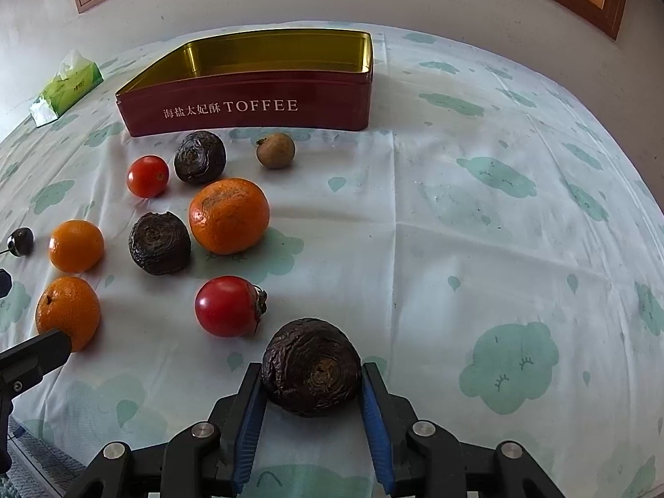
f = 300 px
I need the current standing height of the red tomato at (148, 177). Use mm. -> Approximately 25mm
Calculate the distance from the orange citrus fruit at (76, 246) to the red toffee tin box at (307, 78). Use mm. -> Approximately 193mm
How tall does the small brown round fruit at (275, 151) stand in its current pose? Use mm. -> Approximately 22mm
